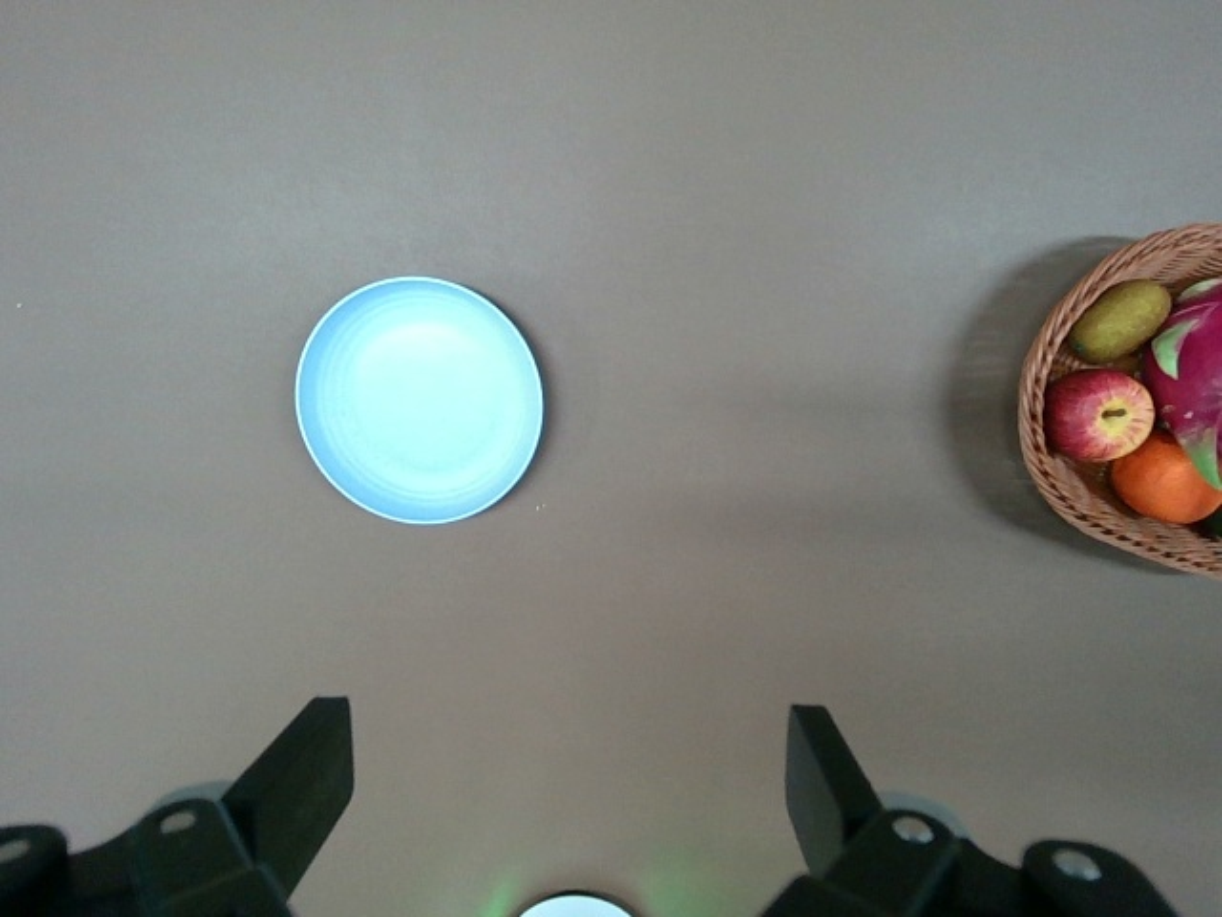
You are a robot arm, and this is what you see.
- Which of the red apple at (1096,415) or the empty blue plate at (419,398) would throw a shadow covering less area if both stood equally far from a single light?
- The red apple
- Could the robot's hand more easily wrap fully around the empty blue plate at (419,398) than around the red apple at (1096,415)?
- No
